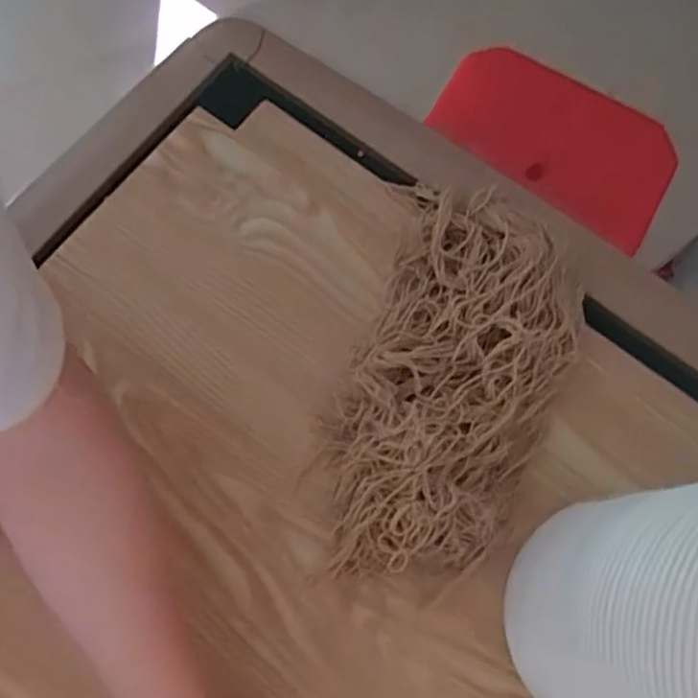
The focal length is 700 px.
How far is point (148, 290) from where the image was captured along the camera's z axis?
0.567 m

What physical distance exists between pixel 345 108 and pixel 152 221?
0.197 metres

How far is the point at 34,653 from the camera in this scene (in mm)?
492

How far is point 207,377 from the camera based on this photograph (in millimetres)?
553

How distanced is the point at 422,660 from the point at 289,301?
286 millimetres

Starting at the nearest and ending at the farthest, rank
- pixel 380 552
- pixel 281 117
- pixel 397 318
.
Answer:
pixel 380 552
pixel 397 318
pixel 281 117

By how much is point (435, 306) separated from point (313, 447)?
141mm

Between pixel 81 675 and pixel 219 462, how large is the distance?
17.2 centimetres

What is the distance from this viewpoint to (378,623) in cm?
50.0

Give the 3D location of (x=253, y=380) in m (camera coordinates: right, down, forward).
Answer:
(-0.075, 0.024, 0.552)

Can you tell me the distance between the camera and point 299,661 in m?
0.501

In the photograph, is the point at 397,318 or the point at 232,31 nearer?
the point at 397,318

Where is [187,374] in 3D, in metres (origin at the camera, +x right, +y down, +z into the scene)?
(-0.127, 0.020, 0.553)

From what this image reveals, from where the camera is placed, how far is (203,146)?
0.607 meters

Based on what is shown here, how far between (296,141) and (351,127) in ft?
0.170

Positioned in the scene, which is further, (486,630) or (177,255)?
(177,255)

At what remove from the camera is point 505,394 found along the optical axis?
1.656 ft

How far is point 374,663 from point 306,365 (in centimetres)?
22.2

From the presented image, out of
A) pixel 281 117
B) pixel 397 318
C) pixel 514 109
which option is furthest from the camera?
pixel 514 109

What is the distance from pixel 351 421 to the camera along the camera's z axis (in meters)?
0.528

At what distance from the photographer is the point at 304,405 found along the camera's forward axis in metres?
0.541

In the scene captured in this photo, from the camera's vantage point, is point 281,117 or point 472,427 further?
point 281,117

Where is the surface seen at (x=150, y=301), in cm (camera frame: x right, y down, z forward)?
(-16.0, -3.8, 56.5)
